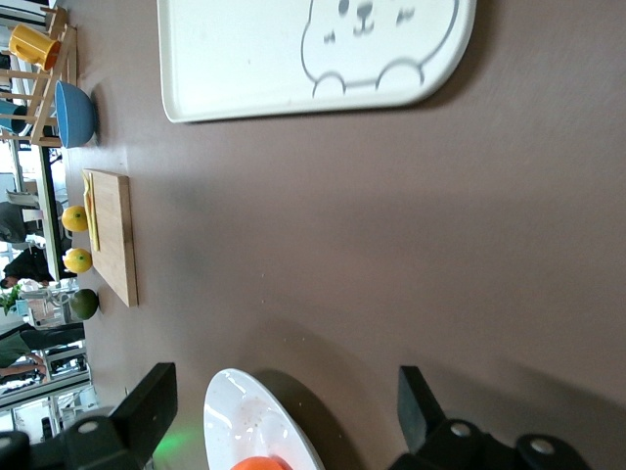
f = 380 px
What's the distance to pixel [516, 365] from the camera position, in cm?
roughly 17.5 cm
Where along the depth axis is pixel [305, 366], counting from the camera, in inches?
roughly 12.1 in
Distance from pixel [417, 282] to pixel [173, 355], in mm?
roughly 479 mm
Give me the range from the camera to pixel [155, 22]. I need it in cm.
roughly 46.7 cm
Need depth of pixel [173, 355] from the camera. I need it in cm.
roughly 57.4 cm
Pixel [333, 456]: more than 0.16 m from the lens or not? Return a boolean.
true
